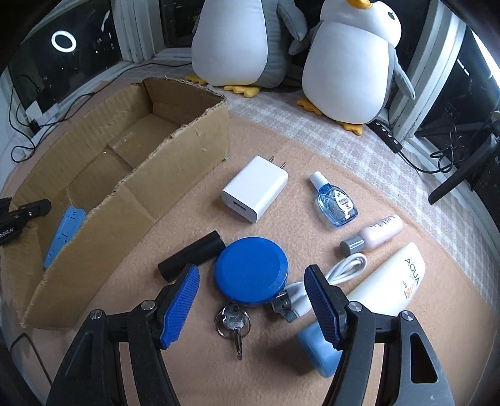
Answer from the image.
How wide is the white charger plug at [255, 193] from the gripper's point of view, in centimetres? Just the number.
3.6

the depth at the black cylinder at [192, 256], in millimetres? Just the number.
129

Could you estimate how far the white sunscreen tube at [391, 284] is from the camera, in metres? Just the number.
0.112

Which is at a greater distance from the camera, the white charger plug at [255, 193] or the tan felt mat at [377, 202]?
tan felt mat

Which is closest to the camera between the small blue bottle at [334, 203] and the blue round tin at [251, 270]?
blue round tin

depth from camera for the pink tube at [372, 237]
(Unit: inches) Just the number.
5.5

